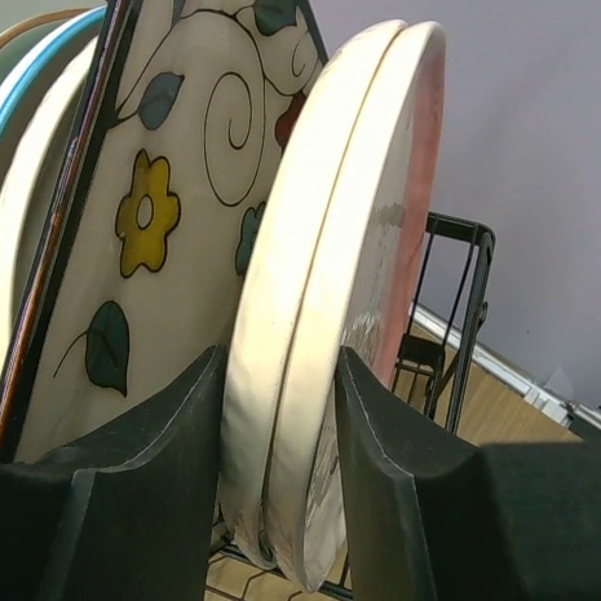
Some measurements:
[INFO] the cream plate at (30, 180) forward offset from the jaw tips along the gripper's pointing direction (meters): 0.024
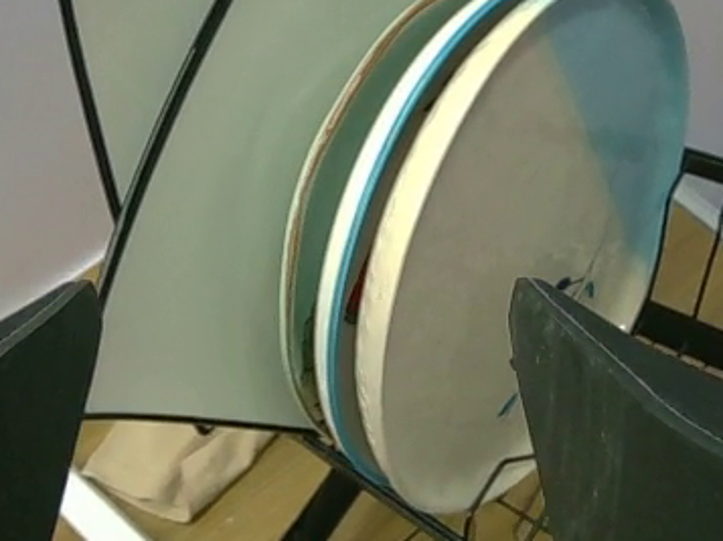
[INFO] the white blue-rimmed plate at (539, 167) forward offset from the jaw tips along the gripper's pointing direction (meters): 0.107
